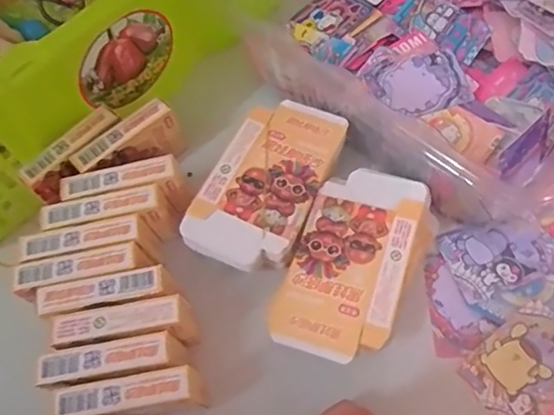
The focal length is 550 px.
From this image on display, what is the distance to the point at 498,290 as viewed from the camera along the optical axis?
0.433 meters

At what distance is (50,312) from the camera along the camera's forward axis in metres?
0.405

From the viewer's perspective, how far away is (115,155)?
1.535 ft

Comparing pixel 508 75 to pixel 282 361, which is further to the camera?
pixel 508 75

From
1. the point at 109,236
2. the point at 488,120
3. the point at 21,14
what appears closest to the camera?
the point at 109,236

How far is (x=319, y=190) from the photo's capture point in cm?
44.6

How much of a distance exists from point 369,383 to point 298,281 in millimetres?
92

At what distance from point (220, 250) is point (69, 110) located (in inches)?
6.54

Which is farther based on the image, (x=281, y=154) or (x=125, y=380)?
(x=281, y=154)

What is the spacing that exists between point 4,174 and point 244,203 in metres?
0.191

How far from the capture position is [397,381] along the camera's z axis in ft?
1.371

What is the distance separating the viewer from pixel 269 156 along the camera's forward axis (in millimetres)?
455

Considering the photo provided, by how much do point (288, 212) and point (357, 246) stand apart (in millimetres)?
60

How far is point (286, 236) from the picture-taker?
0.428m

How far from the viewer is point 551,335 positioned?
1.332 feet

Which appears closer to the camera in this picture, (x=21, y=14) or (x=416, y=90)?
(x=416, y=90)

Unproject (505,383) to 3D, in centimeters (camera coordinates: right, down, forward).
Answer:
(16.8, 13.0, 40.4)

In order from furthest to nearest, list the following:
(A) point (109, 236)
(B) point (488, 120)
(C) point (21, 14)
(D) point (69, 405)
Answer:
(C) point (21, 14) > (B) point (488, 120) > (A) point (109, 236) > (D) point (69, 405)

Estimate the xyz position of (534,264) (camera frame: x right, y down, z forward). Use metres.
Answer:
(0.209, 0.047, 0.438)

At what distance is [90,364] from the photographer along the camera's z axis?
0.384 m

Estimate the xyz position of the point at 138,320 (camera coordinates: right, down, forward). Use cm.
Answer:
(-9.4, 7.7, 39.3)

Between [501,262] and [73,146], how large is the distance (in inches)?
14.29

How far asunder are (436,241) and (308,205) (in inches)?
4.65
